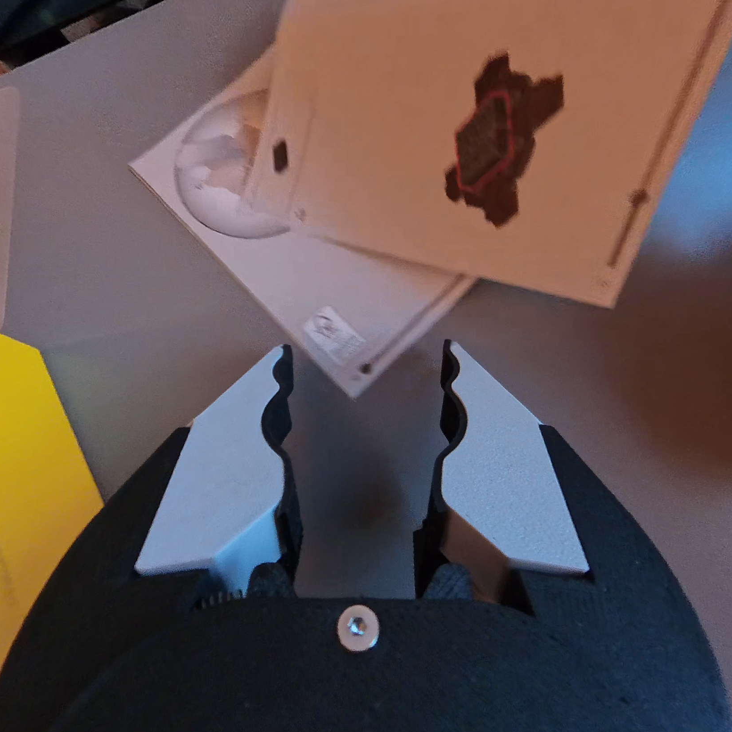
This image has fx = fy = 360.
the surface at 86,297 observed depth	18 centimeters
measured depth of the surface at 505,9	14 centimeters
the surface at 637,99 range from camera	12 centimeters
